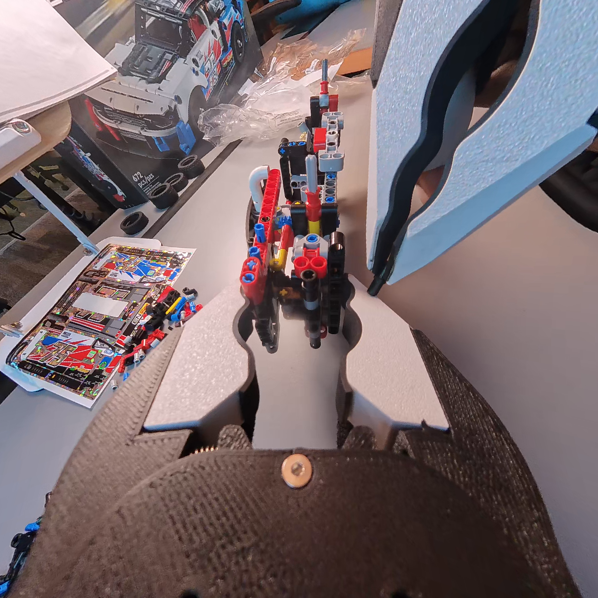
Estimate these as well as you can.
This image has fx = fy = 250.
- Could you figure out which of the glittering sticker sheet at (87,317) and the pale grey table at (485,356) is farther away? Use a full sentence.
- Looking at the glittering sticker sheet at (87,317) and the pale grey table at (485,356), the one further back is the glittering sticker sheet.
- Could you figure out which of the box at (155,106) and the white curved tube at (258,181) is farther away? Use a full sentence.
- Looking at the box at (155,106) and the white curved tube at (258,181), the one further back is the box.
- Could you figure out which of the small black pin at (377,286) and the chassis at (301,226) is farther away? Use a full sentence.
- Looking at the small black pin at (377,286) and the chassis at (301,226), the one further back is the chassis.
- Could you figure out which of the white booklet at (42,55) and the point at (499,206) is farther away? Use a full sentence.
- Looking at the white booklet at (42,55) and the point at (499,206), the one further back is the white booklet at (42,55).
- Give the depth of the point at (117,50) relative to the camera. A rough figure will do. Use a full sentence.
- From the lens, the point at (117,50) is about 36 cm away.
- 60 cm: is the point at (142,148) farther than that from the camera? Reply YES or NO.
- NO
